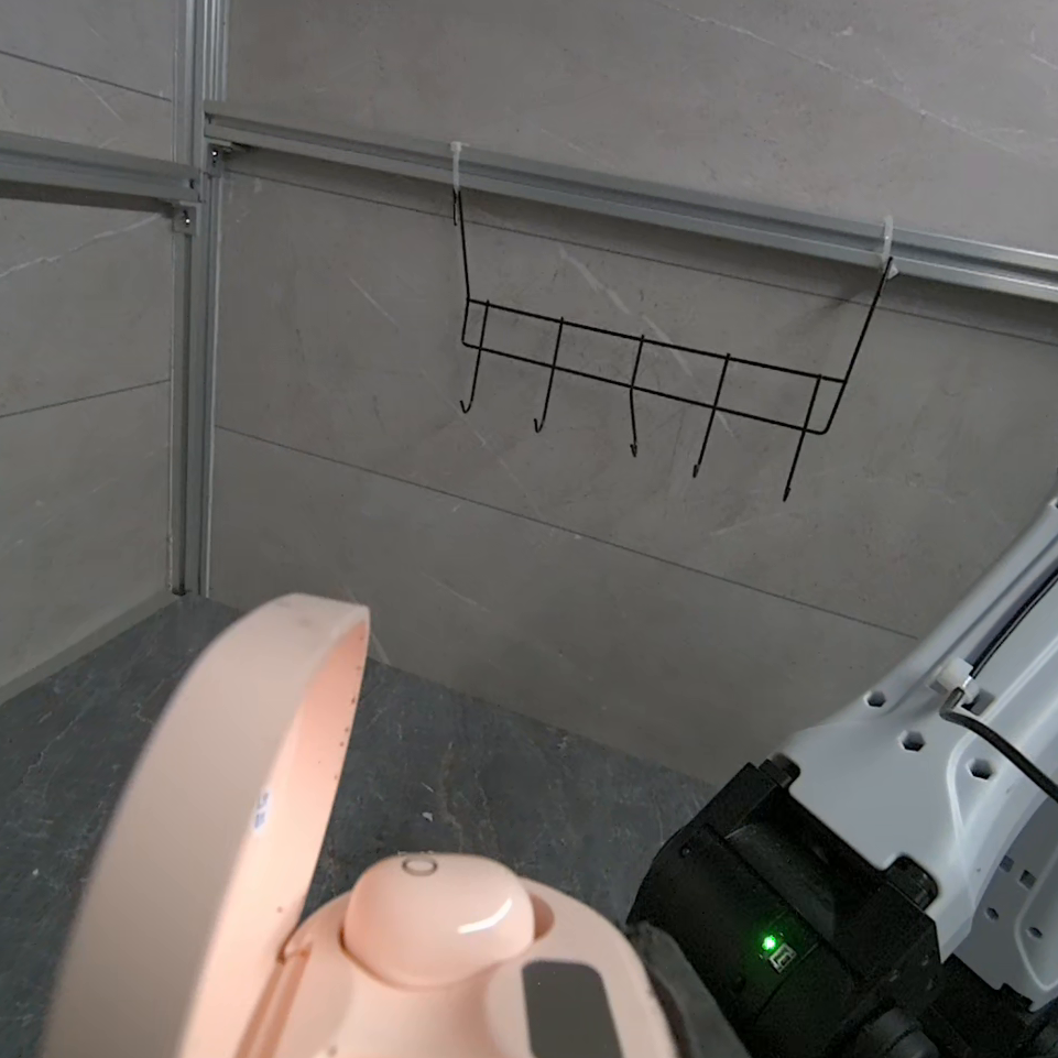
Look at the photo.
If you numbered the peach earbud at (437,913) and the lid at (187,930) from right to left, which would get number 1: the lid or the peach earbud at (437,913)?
the peach earbud
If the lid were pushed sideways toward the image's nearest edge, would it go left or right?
left
